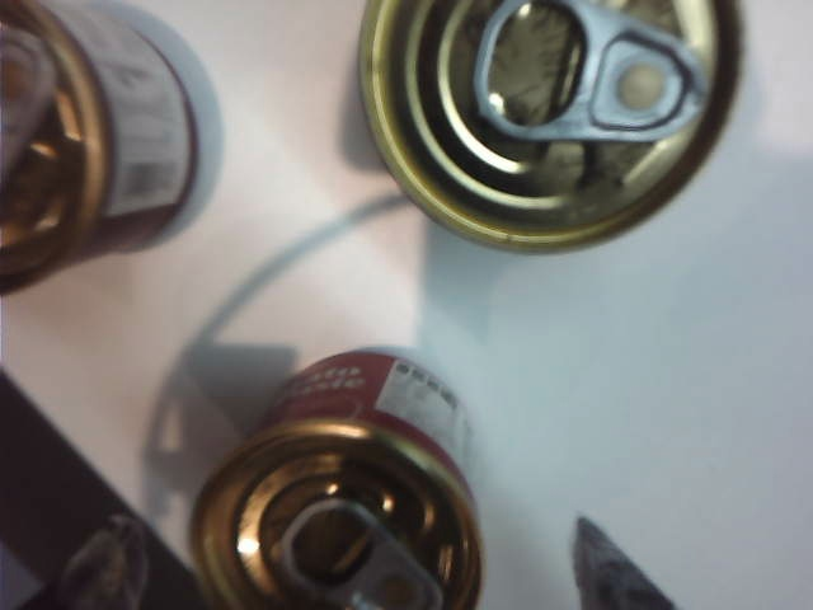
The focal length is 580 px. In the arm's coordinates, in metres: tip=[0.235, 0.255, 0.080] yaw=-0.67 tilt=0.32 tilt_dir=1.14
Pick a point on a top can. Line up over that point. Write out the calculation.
Top can: at (540, 123)
Going straight down, the gripper lands at: (367, 503)
Offset right in the image ≈ 0.025 m
Offset up in the image ≈ 0.065 m
Image right, in the arm's axes = (cos(yaw), sin(yaw)) = (cos(-0.67), sin(-0.67)) = (0.784, -0.621)
Image up, in the arm's axes = (-sin(yaw), cos(yaw)) = (0.621, 0.784)
Move = offset right * image right + offset up * image up = 0.025 * (0.784, -0.621) + 0.065 * (0.621, 0.784) = (0.060, 0.035) m
Target = tip + move = (0.235, 0.255) + (0.060, 0.035) = (0.295, 0.290) m
Length of the move = sqrt(0.060^2 + 0.035^2) = 0.069 m
Lined up to begin with (within 0.02 m)? 0.069 >= 0.02, so no
